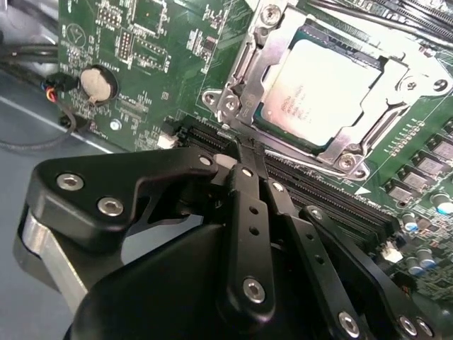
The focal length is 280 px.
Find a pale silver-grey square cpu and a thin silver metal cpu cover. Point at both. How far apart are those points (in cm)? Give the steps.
Pale silver-grey square cpu: at (322, 88), depth ≈ 13.1 cm
Thin silver metal cpu cover: at (396, 92), depth ≈ 12.6 cm
Gap across the image ≈ 3.2 cm
Depth gap = 13.1 - 12.6 = 0.5 cm
Distance = √(gap across the image² + depth gap²) = √(3.2² + 0.5²) = 3.2 cm
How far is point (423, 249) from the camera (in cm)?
17.4
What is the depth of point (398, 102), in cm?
13.0
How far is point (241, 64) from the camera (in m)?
0.14
